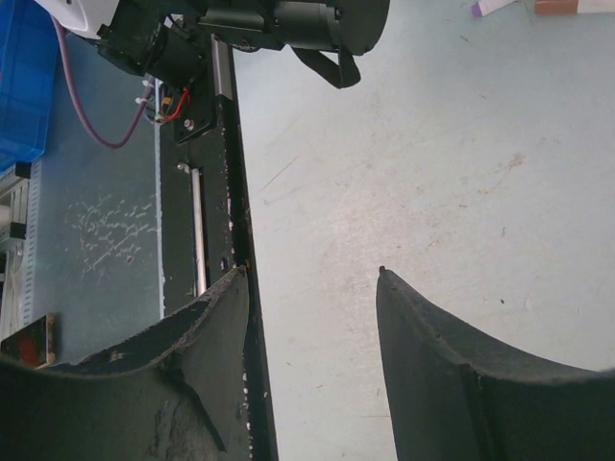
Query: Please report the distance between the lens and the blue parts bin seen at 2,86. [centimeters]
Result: 73.0
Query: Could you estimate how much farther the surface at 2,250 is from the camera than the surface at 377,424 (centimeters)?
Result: 46.3
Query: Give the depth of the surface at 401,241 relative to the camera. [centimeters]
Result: 35.7
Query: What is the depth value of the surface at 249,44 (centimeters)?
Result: 28.0
